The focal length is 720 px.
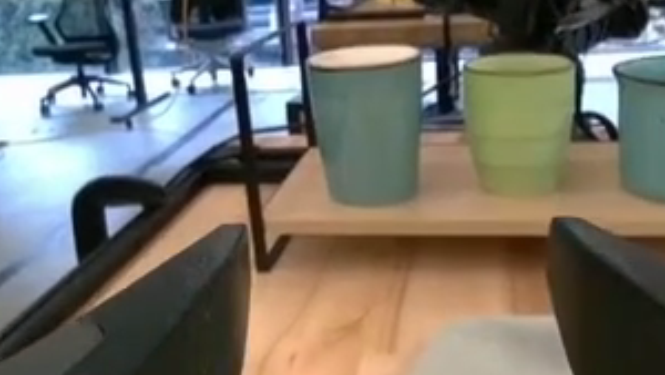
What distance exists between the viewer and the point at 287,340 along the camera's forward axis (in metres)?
0.498

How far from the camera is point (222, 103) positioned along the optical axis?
490.5 cm

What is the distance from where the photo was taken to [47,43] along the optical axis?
16.521ft

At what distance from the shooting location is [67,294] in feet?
1.830

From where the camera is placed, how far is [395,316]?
51.5cm

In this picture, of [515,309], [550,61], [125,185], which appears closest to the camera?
[515,309]

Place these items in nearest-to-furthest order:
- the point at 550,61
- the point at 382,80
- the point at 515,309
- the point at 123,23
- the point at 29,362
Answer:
the point at 29,362 → the point at 515,309 → the point at 382,80 → the point at 550,61 → the point at 123,23

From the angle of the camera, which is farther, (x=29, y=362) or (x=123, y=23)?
(x=123, y=23)

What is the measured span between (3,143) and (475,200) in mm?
4305

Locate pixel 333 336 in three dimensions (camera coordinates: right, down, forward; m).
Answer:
(0.001, 0.100, 0.500)

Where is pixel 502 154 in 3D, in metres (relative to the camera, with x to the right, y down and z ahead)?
(0.135, -0.027, 0.572)

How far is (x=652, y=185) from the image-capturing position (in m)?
0.553

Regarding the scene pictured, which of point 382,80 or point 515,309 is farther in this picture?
point 382,80

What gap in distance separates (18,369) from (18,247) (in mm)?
3089

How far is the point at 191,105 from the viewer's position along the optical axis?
490.7cm

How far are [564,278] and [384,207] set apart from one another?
48.9cm

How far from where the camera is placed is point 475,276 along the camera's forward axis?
563 millimetres

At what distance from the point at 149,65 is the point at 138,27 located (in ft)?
0.945

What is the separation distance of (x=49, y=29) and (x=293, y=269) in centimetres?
492.8

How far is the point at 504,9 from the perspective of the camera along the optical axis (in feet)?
1.825

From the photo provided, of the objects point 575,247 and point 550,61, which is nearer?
point 575,247

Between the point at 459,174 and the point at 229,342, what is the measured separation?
0.568m

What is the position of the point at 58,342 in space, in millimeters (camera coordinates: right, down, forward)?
(-26, 15, 70)
